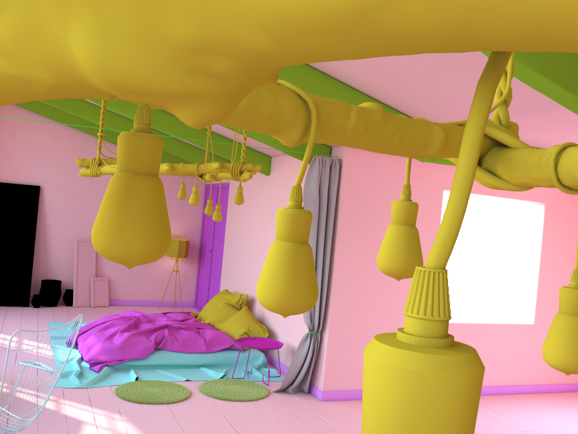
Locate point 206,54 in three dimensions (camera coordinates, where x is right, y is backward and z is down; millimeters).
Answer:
(-45, -325, -89)

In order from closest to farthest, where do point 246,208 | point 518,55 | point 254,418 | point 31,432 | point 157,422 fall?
point 518,55 < point 31,432 < point 157,422 < point 254,418 < point 246,208

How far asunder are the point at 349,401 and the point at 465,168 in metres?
6.94

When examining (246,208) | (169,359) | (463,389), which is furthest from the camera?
(246,208)

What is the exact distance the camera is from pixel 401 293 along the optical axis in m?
7.16

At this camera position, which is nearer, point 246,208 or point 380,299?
point 380,299

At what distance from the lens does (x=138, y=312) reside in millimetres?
8670

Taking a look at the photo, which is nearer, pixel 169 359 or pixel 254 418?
pixel 254 418

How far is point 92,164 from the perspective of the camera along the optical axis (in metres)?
6.00

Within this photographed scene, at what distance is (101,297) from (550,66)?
10.0 meters

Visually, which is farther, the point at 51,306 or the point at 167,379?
the point at 51,306

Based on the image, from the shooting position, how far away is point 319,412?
636cm

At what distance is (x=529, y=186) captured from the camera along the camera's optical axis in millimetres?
1330

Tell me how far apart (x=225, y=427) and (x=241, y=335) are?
249 centimetres

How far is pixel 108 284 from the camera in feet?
38.2

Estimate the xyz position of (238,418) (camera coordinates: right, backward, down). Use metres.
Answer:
(-0.51, -5.95, 2.02)

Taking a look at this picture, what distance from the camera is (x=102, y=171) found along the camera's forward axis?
5931mm

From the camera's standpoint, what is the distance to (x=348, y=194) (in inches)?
269

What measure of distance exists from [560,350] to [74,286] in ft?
36.2

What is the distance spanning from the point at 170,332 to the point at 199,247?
15.1 ft

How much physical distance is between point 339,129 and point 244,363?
7.24 m

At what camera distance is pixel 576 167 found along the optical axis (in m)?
1.11

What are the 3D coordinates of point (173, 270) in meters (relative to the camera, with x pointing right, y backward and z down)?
(-2.29, -11.79, 1.07)
